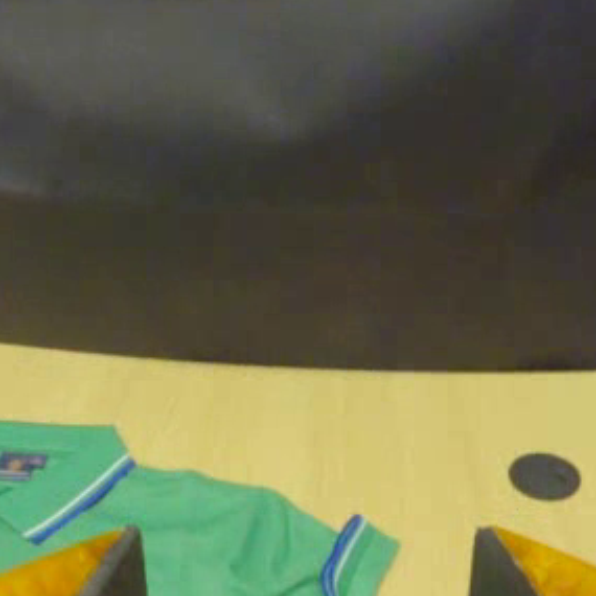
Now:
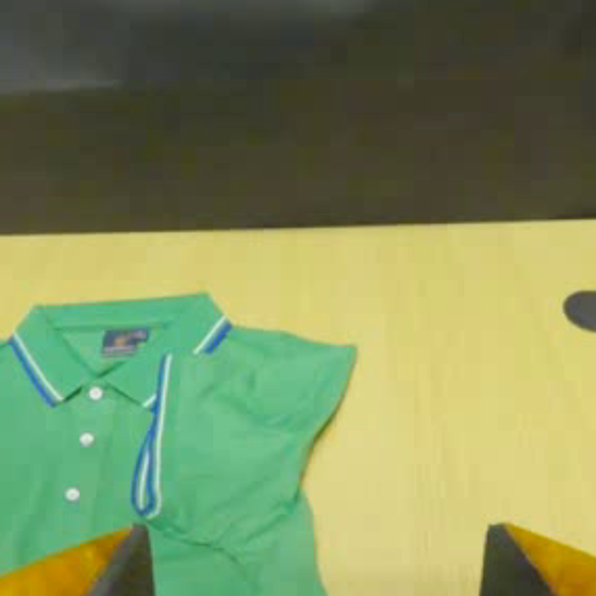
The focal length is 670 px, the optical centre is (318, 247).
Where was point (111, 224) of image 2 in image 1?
[30, 335]
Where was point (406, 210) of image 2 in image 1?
[344, 349]
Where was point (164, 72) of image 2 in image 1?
[89, 179]
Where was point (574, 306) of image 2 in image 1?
[521, 469]
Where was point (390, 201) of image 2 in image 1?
[326, 339]
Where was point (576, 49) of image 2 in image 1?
[542, 181]
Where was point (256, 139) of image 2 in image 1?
[183, 261]
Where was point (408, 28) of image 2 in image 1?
[355, 151]
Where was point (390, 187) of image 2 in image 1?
[326, 323]
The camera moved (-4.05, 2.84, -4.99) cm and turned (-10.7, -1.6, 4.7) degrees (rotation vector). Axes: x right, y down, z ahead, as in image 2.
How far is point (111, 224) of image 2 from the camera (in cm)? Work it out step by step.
Match in image 1: (30, 335)
Lens distortion: too large to triangulate
Depth by eye: about 63.3 cm
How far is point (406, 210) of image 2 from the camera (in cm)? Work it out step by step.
Match in image 1: (344, 349)
Lens distortion: too large to triangulate
Depth by eye: about 62.0 cm
